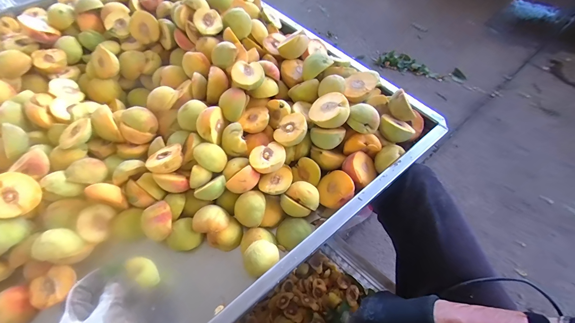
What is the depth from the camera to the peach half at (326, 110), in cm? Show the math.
Edge pixels: (308, 111), (349, 110)
Physical size across the view ≈ 7.3 cm
Apparent size = √((349 − 308)² + (111 − 110)²) = 41 px
Focal length ≈ 270 px
Distance = focal length × physical size ÷ apparent size = 270 × 7.3 ÷ 41 = 48.1 cm
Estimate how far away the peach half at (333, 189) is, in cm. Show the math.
Edge pixels: (336, 170), (336, 209)
Physical size across the view ≈ 6.8 cm
Apparent size = 209 − 170 = 39 px
Distance = focal length × physical size ÷ apparent size = 270 × 6.8 ÷ 39 = 47.1 cm
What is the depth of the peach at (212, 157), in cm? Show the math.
Edge pixels: (193, 157), (227, 157)
Physical size across the view ≈ 5.8 cm
Apparent size = 227 − 193 = 34 px
Distance = focal length × physical size ÷ apparent size = 270 × 5.8 ÷ 34 = 46.1 cm
